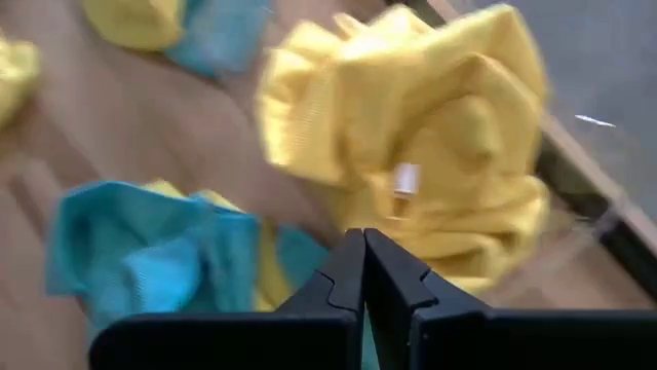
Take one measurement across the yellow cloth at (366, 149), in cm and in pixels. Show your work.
True size ≈ 16.9 cm
Opposite edges: (265, 149), (537, 149)
Apparent size = 537 - 265 = 272 px
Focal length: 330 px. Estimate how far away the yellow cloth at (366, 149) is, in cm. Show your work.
Distance from the camera = focal length · true size / apparent size = 330 · 16.9 / 272 = 20.5 cm
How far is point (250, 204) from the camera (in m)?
0.307
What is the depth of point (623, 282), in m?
0.274
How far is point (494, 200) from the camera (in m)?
0.204
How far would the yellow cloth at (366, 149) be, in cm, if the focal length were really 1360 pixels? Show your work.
Distance from the camera = focal length · true size / apparent size = 1360 · 16.9 / 272 = 84.5 cm
